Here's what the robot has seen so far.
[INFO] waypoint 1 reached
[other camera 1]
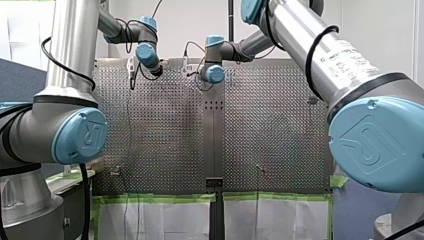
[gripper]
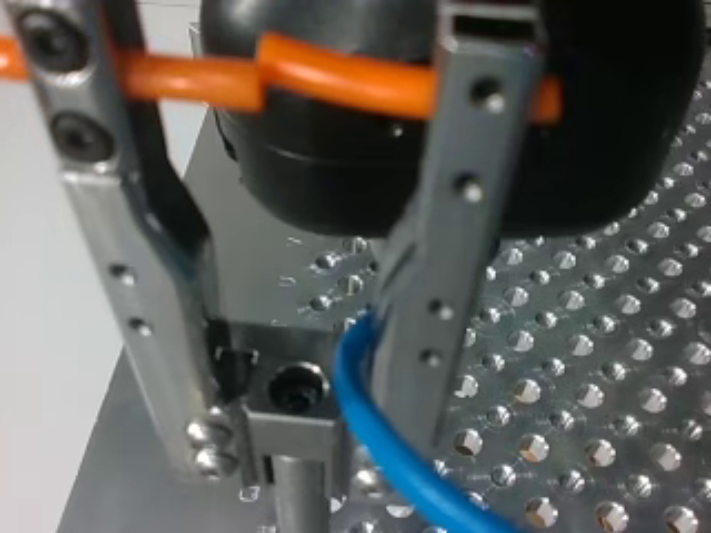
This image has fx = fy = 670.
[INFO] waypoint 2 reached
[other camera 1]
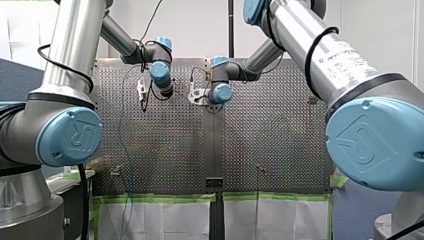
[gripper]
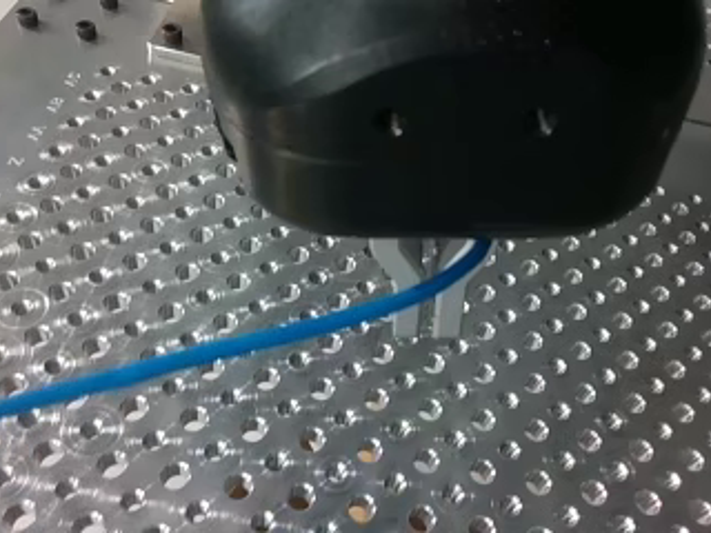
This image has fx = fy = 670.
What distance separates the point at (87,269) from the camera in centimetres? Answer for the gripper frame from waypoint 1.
24.9 centimeters
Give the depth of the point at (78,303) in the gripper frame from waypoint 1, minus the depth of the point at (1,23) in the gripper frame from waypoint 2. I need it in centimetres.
-10.9 centimeters
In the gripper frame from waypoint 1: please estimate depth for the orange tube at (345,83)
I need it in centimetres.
4.6 centimeters
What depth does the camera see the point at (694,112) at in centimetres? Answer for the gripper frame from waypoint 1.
32.4 centimeters
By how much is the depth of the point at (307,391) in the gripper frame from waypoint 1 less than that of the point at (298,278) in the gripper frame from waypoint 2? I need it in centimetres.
19.6 centimeters
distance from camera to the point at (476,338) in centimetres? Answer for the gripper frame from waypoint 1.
22.9 centimeters
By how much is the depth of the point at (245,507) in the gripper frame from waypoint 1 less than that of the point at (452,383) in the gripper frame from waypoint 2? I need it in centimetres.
6.3 centimeters
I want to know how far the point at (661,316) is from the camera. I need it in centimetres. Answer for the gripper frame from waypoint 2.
29.0 centimeters
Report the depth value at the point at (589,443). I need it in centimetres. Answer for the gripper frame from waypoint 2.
24.4 centimeters
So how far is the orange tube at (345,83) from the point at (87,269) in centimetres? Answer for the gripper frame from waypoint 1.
22.5 centimeters
